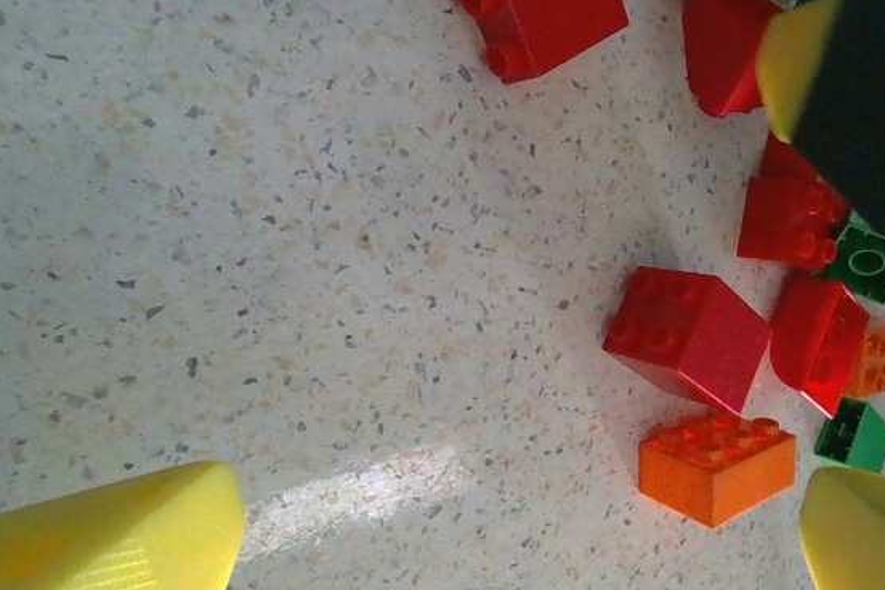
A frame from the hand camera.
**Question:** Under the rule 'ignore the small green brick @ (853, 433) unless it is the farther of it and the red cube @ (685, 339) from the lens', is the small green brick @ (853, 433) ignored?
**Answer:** No

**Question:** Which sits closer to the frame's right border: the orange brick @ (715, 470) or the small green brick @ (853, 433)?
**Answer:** The small green brick

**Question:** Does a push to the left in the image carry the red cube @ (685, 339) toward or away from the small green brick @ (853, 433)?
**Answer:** Away from

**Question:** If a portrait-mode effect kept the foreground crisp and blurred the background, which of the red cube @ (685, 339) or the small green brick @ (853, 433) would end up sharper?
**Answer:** The red cube

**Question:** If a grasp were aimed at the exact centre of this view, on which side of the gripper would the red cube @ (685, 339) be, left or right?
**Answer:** Right

